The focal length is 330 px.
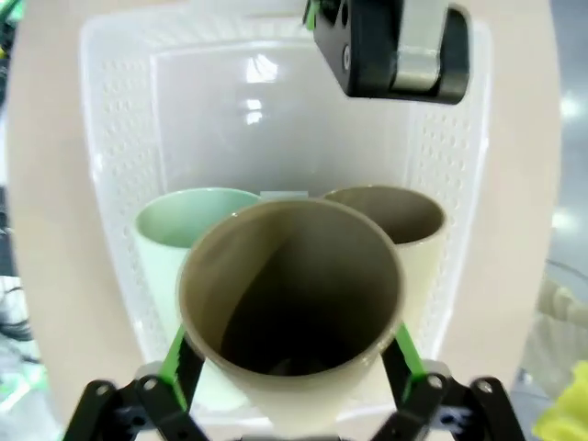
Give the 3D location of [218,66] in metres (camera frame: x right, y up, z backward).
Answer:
(-0.061, 0.133, -0.240)

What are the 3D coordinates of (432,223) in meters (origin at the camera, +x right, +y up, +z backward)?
(0.083, 0.005, -0.190)

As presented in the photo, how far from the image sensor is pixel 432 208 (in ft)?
0.62

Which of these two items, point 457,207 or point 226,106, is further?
point 226,106

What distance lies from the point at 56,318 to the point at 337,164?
31.8 centimetres

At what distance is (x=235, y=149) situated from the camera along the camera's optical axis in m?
0.26

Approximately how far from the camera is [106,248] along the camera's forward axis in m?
0.27

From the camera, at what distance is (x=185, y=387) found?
0.11 meters

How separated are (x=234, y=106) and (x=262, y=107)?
0.02 meters

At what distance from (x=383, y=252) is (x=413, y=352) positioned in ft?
0.13

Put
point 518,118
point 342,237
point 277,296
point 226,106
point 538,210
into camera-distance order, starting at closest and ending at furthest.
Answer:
point 342,237 → point 277,296 → point 226,106 → point 518,118 → point 538,210

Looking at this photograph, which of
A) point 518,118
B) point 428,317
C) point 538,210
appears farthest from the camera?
point 538,210

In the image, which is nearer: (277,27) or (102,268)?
(277,27)

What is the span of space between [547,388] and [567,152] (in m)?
1.25

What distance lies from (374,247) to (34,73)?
0.33 metres

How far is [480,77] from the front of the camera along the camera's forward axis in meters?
0.26

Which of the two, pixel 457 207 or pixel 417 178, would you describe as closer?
pixel 457 207

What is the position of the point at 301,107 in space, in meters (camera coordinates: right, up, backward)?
(0.006, 0.100, -0.254)

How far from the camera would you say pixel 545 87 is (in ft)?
0.86

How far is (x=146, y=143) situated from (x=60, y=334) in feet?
0.74

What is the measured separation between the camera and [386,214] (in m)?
0.21

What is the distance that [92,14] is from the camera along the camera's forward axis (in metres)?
0.21

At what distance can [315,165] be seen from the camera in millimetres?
265
